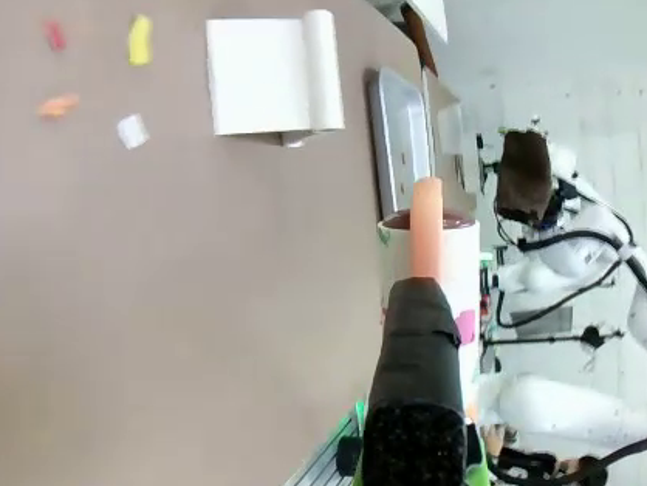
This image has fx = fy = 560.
Q1. Using depth, how far is the spot at 527,127 from the spot at 602,36, in centimeters?
A1. 89cm.

Q2. Depth comparison between the black textured handle at 415,376 and the spot at 527,127: which is farther?
A2. The spot at 527,127.

Q3. Guess how far the spot at 254,42 is from the lens. [centimeters]
A3. 47cm.

Q4. For this image, determine the depth of the spot at 116,138. [centimeters]
A4. 35cm.

Q5. Is the spot at 13,237 nearer the camera than the spot at 599,123, or is it the reverse?
A5. The spot at 13,237.

Q6. Report the depth value at the spot at 559,73. [centimeters]
A6. 366cm.

Q7. From the viewpoint of this shot, is the spot at 602,36 under 160cm away?
A7. Nope.

